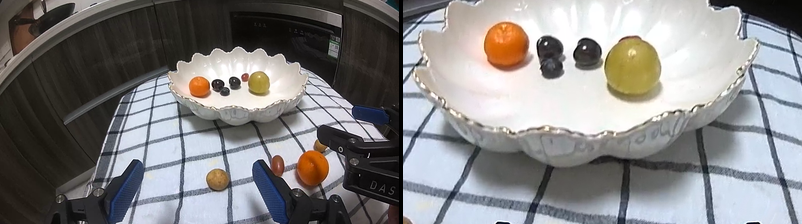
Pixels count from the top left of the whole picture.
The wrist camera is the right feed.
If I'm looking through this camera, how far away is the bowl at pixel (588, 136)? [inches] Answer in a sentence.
The bowl at pixel (588, 136) is at a depth of 7.5 in.
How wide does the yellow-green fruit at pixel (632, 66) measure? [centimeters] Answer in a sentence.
The width across the yellow-green fruit at pixel (632, 66) works out to 4.8 cm.
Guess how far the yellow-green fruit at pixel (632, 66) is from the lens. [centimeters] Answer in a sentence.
The z-distance from the camera to the yellow-green fruit at pixel (632, 66) is 28.5 cm.
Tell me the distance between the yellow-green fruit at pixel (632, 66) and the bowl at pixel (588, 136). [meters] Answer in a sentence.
The distance of the yellow-green fruit at pixel (632, 66) from the bowl at pixel (588, 136) is about 0.111 m.
